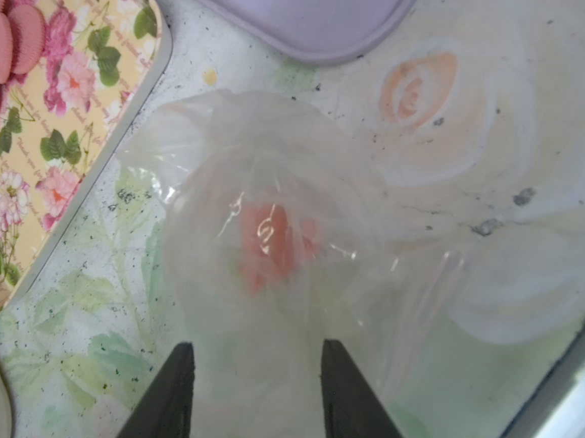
Would a 30 centimeters advance of the TCP along its approach vector fall short of the flowered tray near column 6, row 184?
=> no
Is the flowered tray left or right of the gripper, and by how much?
=> 18.0 centimeters left
